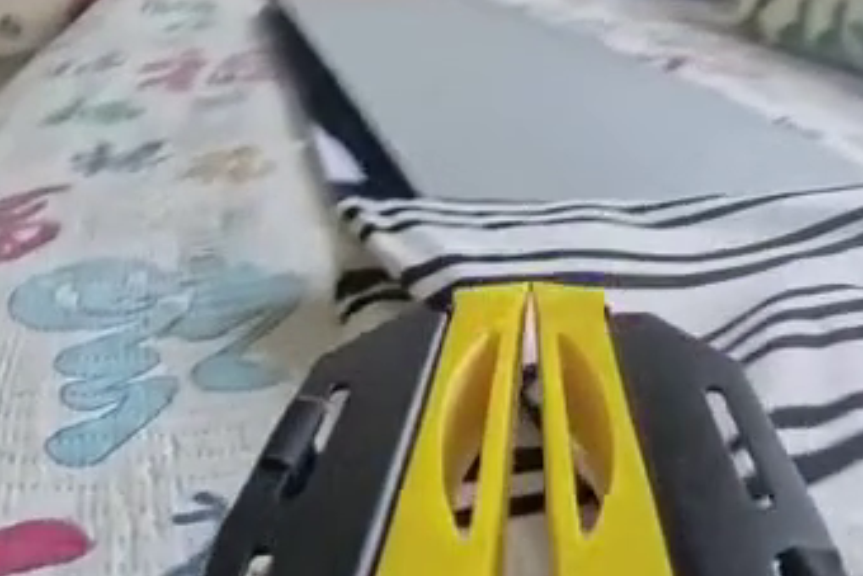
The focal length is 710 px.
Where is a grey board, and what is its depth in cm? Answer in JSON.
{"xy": [468, 95], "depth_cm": 98.6}
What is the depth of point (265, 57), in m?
1.123
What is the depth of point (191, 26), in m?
1.322
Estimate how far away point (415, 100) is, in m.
0.927
